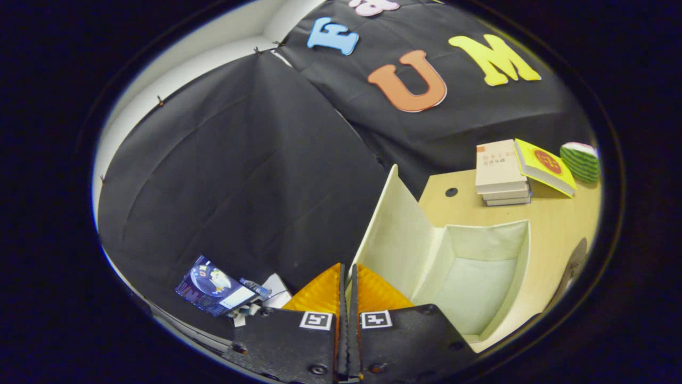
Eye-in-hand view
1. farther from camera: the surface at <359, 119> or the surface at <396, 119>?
the surface at <359, 119>
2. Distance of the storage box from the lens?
0.326 meters
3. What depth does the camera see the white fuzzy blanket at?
I can't answer that: there isn't a white fuzzy blanket in the photo.
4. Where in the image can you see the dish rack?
I don't see any dish rack in this image.
